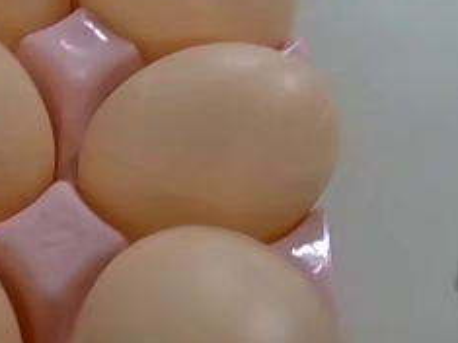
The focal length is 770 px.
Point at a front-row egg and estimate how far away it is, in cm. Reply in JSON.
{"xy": [219, 137], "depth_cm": 12.5}
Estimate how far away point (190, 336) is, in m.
0.094
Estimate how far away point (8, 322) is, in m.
0.109
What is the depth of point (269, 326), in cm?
9.5
